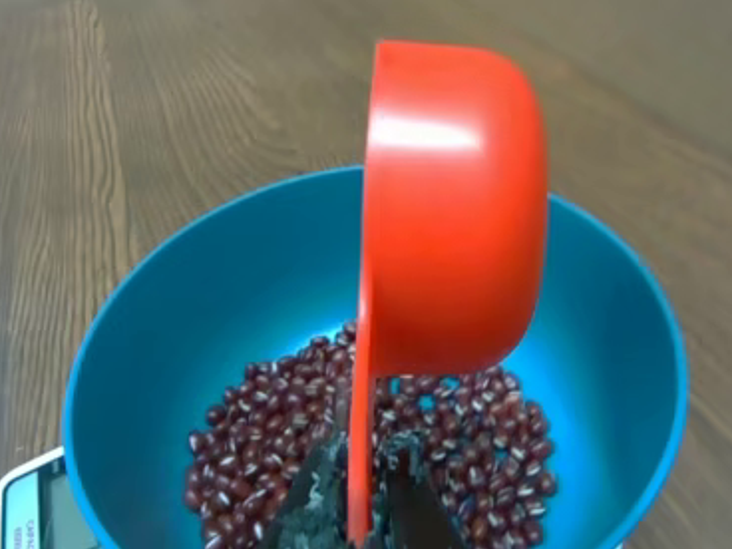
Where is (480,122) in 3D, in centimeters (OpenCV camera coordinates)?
(1.8, -2.4, 9.8)

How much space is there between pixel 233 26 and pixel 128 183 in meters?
0.301

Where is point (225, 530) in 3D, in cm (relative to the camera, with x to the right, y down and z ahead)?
(-4.2, 7.6, 19.7)

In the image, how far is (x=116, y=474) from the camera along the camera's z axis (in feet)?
0.581

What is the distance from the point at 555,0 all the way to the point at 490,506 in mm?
466

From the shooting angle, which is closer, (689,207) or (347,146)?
(689,207)

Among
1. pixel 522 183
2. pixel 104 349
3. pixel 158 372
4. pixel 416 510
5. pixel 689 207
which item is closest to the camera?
pixel 416 510

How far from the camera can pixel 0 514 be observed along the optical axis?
9.84 inches

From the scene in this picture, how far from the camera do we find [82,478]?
0.158 meters

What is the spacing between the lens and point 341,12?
68.1 cm

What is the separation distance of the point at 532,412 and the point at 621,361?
1.71 inches

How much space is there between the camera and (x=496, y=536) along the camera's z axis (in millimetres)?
194

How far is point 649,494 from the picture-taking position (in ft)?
0.444

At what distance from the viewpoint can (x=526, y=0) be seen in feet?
1.877

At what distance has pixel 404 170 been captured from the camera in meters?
0.095

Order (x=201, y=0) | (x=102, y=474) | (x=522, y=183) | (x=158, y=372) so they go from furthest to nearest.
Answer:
(x=201, y=0) → (x=158, y=372) → (x=102, y=474) → (x=522, y=183)

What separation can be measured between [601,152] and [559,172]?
38mm

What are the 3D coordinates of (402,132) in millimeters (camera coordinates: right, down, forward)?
(6, -22, 97)

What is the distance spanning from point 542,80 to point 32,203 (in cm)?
39.4

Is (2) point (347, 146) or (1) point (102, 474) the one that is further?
(2) point (347, 146)

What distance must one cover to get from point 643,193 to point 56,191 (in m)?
0.390

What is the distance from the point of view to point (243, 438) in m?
0.223

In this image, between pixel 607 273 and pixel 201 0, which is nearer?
pixel 607 273
